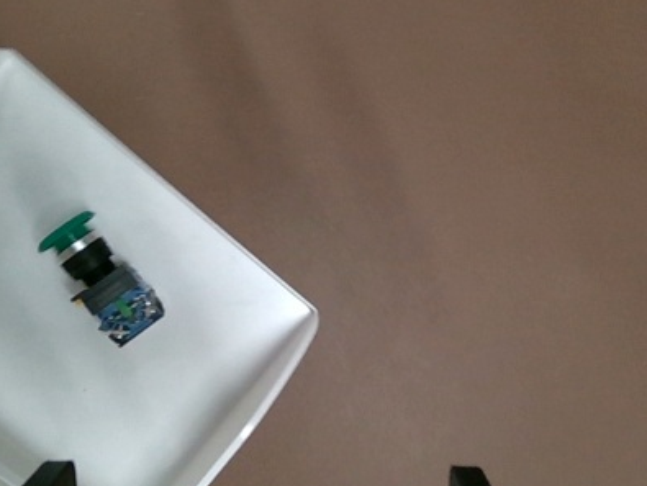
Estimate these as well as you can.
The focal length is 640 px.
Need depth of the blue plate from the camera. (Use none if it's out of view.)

none

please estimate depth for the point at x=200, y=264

41.0 centimeters

